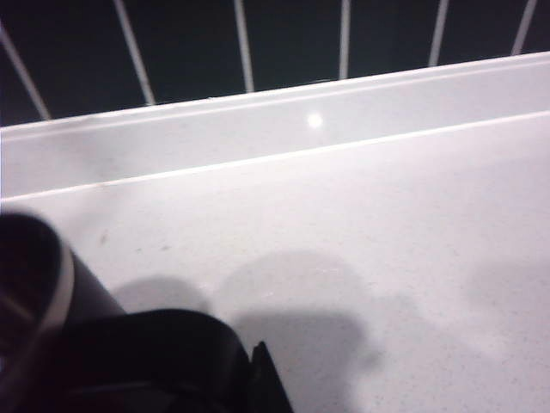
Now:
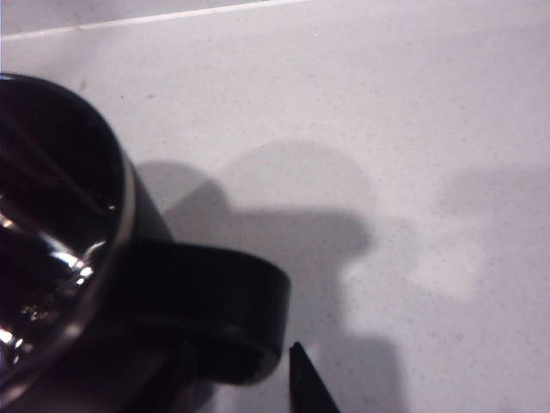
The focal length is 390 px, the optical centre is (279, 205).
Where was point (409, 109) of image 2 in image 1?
[406, 255]
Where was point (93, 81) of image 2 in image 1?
[112, 234]
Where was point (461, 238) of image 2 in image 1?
[473, 395]
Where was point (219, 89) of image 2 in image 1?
[228, 239]
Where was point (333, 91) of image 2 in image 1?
[333, 238]
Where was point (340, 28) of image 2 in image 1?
[336, 179]
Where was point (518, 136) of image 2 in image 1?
[513, 280]
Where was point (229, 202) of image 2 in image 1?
hidden
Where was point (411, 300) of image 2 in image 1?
out of view
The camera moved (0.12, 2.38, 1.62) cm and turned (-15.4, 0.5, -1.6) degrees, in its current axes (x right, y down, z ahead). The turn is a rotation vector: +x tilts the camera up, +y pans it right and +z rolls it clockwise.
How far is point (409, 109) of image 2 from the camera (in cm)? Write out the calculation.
Match in image 1: (406, 255)
Lens distortion: small
Corrected for the turn = (406, 255) rotated by (15.4, -0.5, 1.6) degrees = (402, 153)
Shift in y = 153 - 109 = 44 px
Pixels from centre = 153 - 205 = -52 px
Depth = (focal length · move down - pixels from centre · move ahead) / shift = (390 · 2.38 - (-52) · 1.62) / 44 = (928.2 - (-84.24)) / 44 = 1012.44 / 44 = 23.0 cm
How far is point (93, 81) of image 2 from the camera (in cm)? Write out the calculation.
Match in image 1: (112, 234)
Lens distortion: small
Corrected for the turn = (112, 234) rotated by (15.4, -0.5, 1.6) degrees = (106, 123)
Shift in y = 123 - 81 = 42 px
Pixels from centre = 123 - 205 = -82 px
Depth = (focal length · move down - pixels from centre · move ahead) / shift = (390 · 2.38 - (-82) · 1.62) / 42 = (928.2 - (-132.84)) / 42 = 1061.04 / 42 = 25.3 cm
